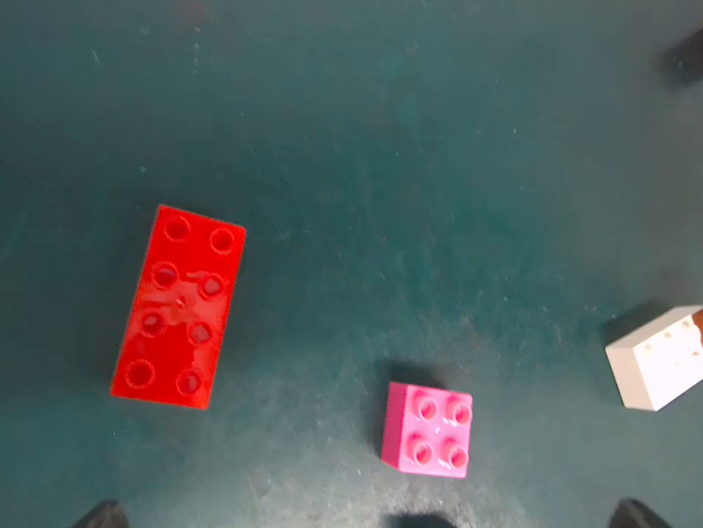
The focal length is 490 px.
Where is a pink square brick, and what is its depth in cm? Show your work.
Pixel: (430, 414)
Opposite edges: (385, 426), (469, 435)
Size in the image = √((469 - 385)² + (435 - 426)²) = 84 px
Actual size ≈ 3.4 cm
Distance = focal length × actual size / size in the image = 490 × 3.4 / 84 = 19.8 cm
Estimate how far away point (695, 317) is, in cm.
25.8
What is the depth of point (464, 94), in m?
0.250
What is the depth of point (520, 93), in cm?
26.5
